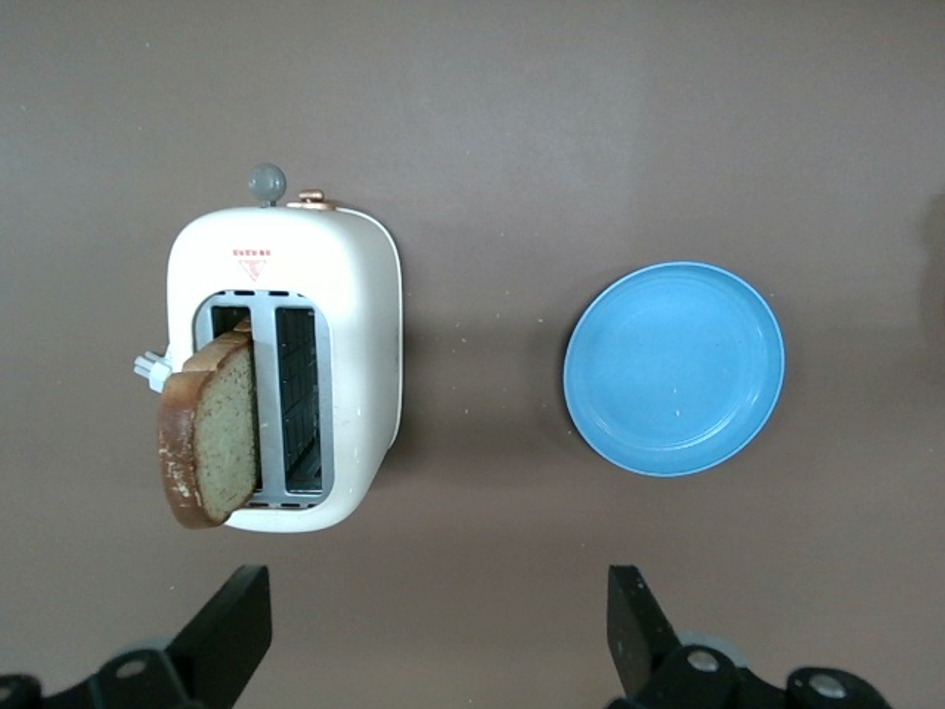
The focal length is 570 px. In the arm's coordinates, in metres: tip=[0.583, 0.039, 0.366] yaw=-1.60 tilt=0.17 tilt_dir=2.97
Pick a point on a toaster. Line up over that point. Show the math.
Toaster: pixel (306, 266)
Spot straight below the gripper: (475, 325)
Offset right in the image ≈ -0.099 m
Offset up in the image ≈ 0.071 m
Image right, in the arm's axes = (cos(yaw), sin(yaw)) = (cos(-1.60), sin(-1.60)) = (-0.029, -1.000)
Image up, in the arm's axes = (-sin(yaw), cos(yaw)) = (1.000, -0.029)
Move = offset right × image right + offset up × image up = -0.099 × (-0.029, -1.000) + 0.071 × (1.000, -0.029) = (0.074, 0.097) m
Target = tip + move = (0.583, 0.039) + (0.074, 0.097) = (0.657, 0.136) m
Length of the move = √(0.074² + 0.097²) = 0.122 m
Lined up already (within 0.02 m)? 0.122 ≥ 0.02, so no
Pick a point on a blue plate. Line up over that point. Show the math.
Blue plate: pixel (674, 361)
Spot straight below the gripper: (475, 325)
Offset right in the image ≈ 0.183 m
Offset up in the image ≈ -0.036 m
Image right, in the arm's axes = (cos(yaw), sin(yaw)) = (cos(-1.60), sin(-1.60)) = (-0.029, -1.000)
Image up, in the arm's axes = (-sin(yaw), cos(yaw)) = (1.000, -0.029)
Move = offset right × image right + offset up × image up = 0.183 × (-0.029, -1.000) + (-0.036) × (1.000, -0.029) = (-0.041, -0.182) m
Target = tip + move = (0.583, 0.039) + (-0.041, -0.182) = (0.542, -0.143) m
Length of the move = √((-0.041)² + (-0.182)²) = 0.187 m
Lined up already (within 0.02 m)? 0.187 ≥ 0.02, so no
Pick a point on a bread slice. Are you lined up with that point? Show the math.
Bread slice: pixel (208, 449)
Spot straight below the gripper: (475, 325)
Offset right in the image ≈ -0.146 m
Offset up in the image ≈ -0.025 m
Image right, in the arm's axes = (cos(yaw), sin(yaw)) = (cos(-1.60), sin(-1.60)) = (-0.029, -1.000)
Image up, in the arm's axes = (-sin(yaw), cos(yaw)) = (1.000, -0.029)
Move = offset right × image right + offset up × image up = -0.146 × (-0.029, -1.000) + (-0.025) × (1.000, -0.029) = (-0.021, 0.147) m
Target = tip + move = (0.583, 0.039) + (-0.021, 0.147) = (0.562, 0.186) m
Length of the move = √((-0.021)² + 0.147²) = 0.148 m
Lined up (within 0.02 m)? 0.148 ≥ 0.02, so no
